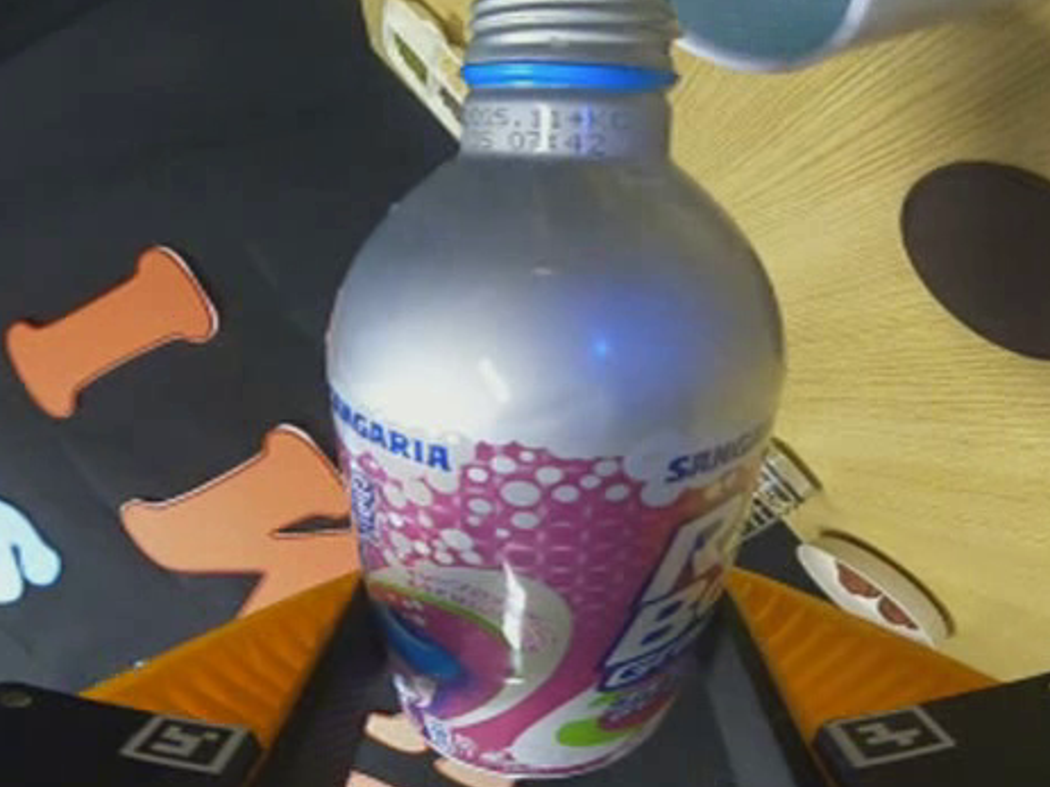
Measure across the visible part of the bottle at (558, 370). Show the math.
Actual span ≈ 5.8 cm
Edge pixels: (333, 412), (782, 330)
Span in the image = sqrt((782 - 333)^2 + (412 - 330)^2) = 456 px
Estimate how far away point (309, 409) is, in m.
0.677
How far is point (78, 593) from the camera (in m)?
0.632
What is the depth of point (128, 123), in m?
0.624
